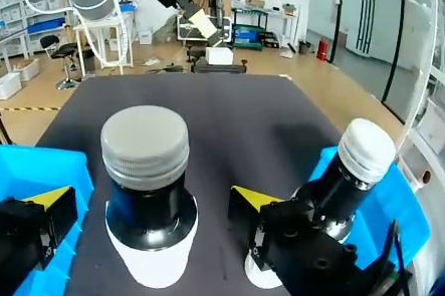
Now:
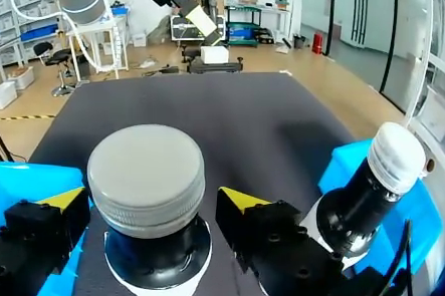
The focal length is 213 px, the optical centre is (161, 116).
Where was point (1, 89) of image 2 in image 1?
[6, 80]
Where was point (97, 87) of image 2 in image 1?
[102, 81]
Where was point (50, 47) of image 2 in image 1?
[57, 40]
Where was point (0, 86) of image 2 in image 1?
[5, 77]
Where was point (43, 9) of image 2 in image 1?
[51, 2]
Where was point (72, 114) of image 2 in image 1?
[78, 106]
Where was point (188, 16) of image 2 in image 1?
[191, 19]
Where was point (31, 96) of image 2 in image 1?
[35, 88]
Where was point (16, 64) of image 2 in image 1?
[22, 56]
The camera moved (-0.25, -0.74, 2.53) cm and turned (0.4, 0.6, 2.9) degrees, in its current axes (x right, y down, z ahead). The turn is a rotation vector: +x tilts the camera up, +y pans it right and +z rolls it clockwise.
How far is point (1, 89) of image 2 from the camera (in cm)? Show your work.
Match in image 1: (6, 80)
Lens distortion: too large to triangulate
Depth by eye ≈ 212.9 cm
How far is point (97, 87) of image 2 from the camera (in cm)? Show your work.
Match in image 1: (102, 81)
Lens distortion: small
Corrected for the turn = (102, 81) rotated by (-0.4, -0.6, -2.9) degrees = (98, 86)
Parallax in x = 98 - 97 = 1 px, too small to triangulate
Depth by eye ≈ 58.1 cm
